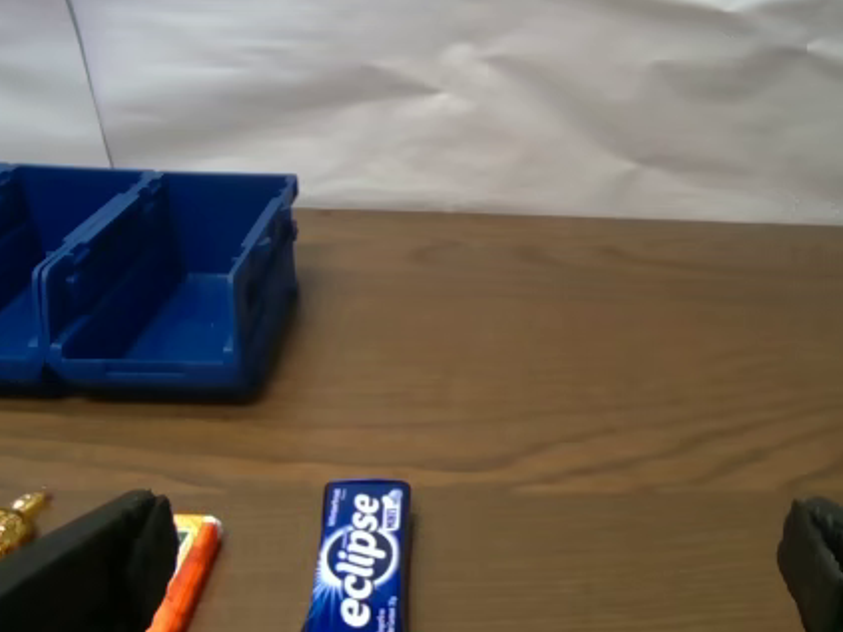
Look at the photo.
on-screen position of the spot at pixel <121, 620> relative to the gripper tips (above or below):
Below.
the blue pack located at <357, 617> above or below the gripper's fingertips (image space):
Below.
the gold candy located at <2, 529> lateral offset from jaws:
Left: 20.6 cm.
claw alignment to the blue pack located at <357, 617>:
Left: 4.9 cm, down: 14.5 cm.
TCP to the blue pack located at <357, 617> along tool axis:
8.2 cm.
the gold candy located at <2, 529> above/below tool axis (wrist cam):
Down: 14.2 cm.
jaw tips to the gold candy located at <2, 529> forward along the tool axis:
11.7 cm.
